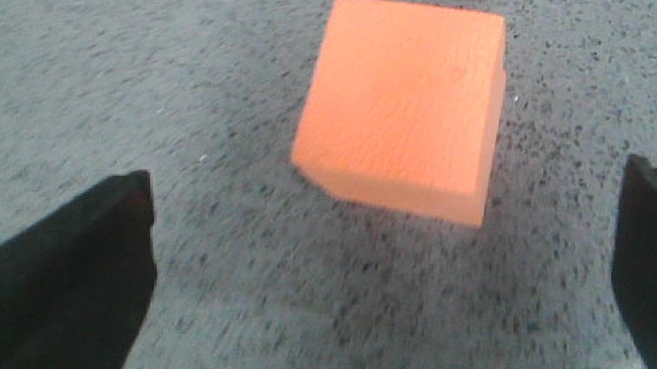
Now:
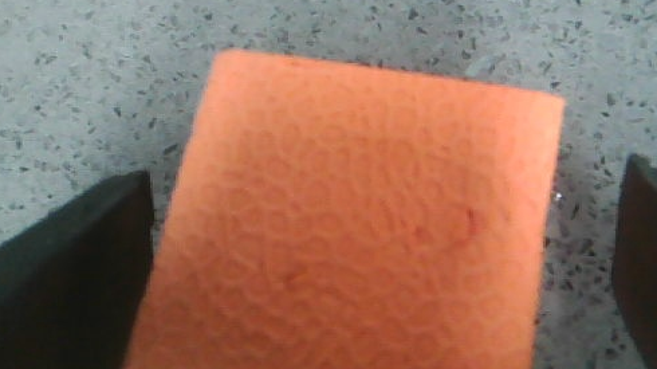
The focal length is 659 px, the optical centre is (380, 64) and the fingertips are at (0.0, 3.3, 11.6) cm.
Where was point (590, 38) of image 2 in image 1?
[538, 9]
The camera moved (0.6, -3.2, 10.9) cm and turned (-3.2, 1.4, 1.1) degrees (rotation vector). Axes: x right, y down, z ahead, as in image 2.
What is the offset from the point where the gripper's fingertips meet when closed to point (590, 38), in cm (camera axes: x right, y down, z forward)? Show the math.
Match in image 1: (538, 9)
Lens distortion: small
Corrected for the turn = (538, 9) rotated by (3.2, -1.4, -1.1) degrees = (521, -31)
Shift in x = 521 − 590 = -69 px
Pixels from centre = 521 − 380 = 141 px
Depth = (focal length × move right − pixels from centre × move ahead) ÷ shift = (659 × 0.6 − 141 × 10.9) ÷ (-69) = (395.4 − 1536.9) ÷ (-69) = -1141.5 ÷ (-69) = 16.5 cm
Right of the camera = (x − centre x) × depth ÷ focal length = (590 − 380) × 16.5 ÷ 659 = 5.3 cm
Down from the camera = (y − centre y) × depth ÷ focal length = (38 − 64) × 16.5 ÷ 659 = -0.7 cm
Offset = (right, down, depth) − fingertips = (5.3, -0.7, 16.5) − (0.0, 3.3, 11.6) = (5.3, -4.0, 4.9) cm
Is that point where the fingertips would close? no
